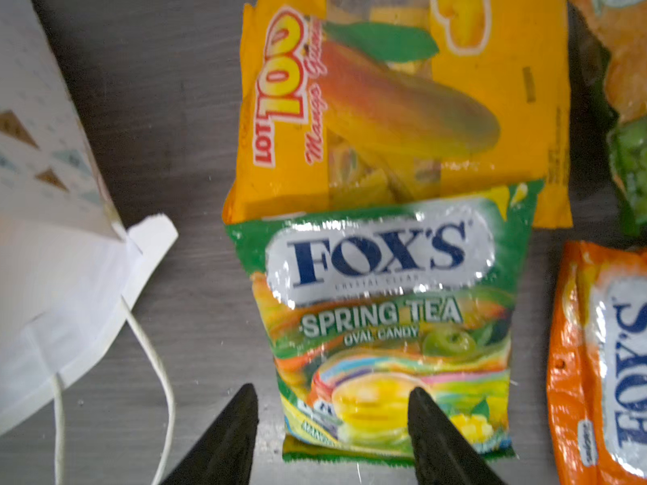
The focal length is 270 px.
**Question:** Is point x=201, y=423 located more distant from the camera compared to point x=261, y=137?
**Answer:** Yes

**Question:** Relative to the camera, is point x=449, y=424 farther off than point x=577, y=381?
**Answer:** No

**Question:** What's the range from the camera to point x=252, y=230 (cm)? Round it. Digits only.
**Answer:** 12

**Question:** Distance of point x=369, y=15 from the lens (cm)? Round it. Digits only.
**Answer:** 13

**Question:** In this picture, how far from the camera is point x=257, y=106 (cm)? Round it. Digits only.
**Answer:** 14

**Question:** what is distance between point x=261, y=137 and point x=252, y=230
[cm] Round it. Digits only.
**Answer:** 5

